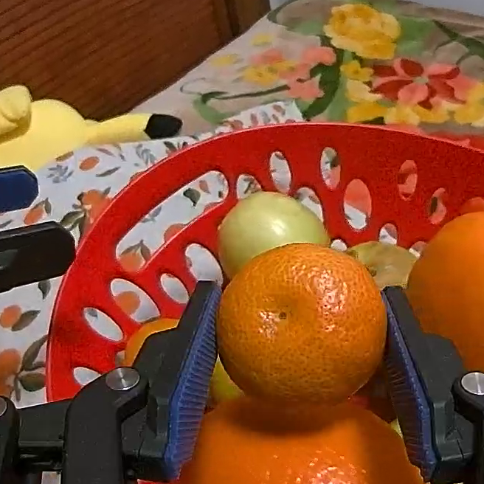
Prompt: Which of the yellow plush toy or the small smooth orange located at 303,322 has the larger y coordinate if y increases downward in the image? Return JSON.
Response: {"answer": "the small smooth orange"}

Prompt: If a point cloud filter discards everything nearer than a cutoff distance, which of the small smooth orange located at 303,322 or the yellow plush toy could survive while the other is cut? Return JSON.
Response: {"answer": "the yellow plush toy"}

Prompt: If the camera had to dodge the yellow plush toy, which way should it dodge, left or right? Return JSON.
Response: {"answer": "right"}

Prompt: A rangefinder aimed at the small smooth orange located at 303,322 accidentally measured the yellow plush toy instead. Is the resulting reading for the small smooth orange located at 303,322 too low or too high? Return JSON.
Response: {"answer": "too high"}

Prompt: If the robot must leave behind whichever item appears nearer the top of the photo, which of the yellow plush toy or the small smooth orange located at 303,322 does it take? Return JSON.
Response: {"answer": "the small smooth orange"}

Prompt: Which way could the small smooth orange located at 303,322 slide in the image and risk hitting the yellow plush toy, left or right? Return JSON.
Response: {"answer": "left"}

